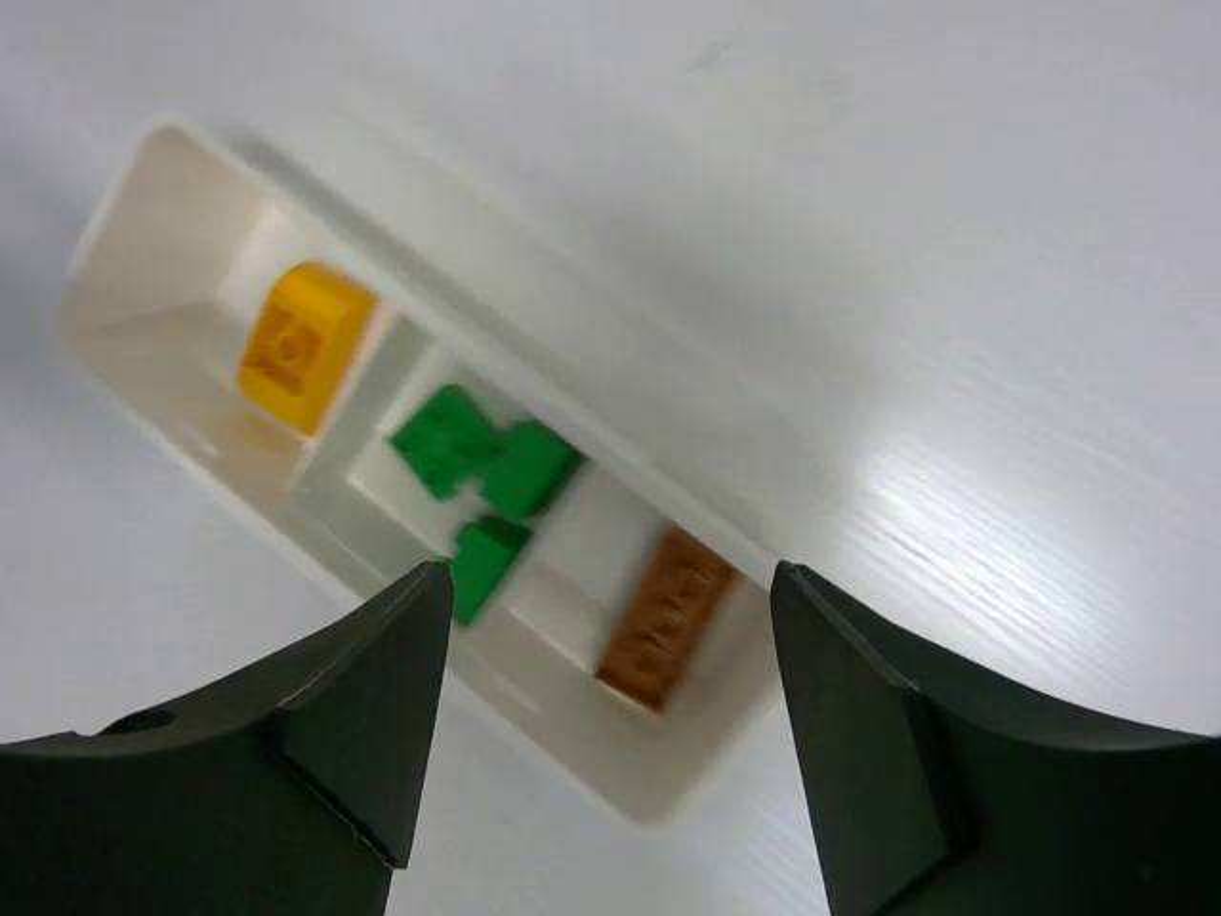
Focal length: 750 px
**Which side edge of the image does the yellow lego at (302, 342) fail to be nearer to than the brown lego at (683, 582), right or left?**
right

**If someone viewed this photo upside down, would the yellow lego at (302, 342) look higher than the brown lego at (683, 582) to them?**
no

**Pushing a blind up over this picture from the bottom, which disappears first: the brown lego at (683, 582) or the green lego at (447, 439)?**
the brown lego

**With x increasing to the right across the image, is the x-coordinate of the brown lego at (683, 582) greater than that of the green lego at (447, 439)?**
yes

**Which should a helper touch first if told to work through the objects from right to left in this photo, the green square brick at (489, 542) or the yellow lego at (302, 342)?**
the green square brick

